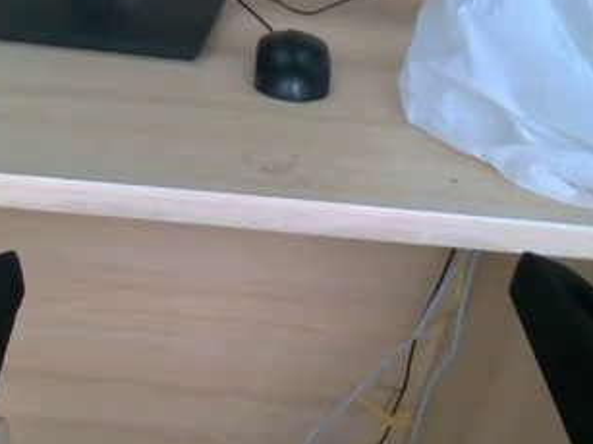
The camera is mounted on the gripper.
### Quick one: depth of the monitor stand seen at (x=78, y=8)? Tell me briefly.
48.8 centimetres, roughly.

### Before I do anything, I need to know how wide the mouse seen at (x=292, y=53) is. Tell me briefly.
Something like 4.7 centimetres.

